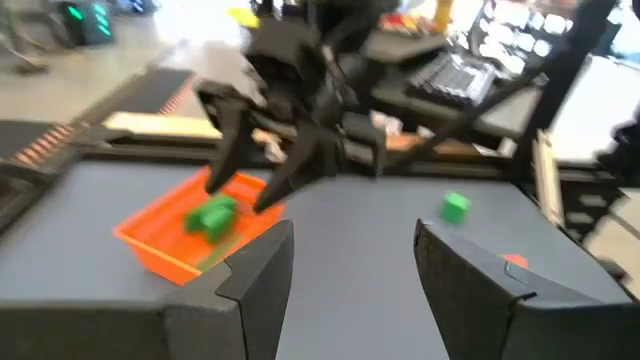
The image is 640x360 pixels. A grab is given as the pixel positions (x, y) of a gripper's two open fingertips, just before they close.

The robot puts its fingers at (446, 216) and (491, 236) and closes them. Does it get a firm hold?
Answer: No

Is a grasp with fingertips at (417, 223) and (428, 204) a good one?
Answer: No

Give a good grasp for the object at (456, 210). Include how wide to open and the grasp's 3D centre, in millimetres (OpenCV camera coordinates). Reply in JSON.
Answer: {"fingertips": [[435, 205], [469, 219]], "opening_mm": 51, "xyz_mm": [191, 42, 478]}

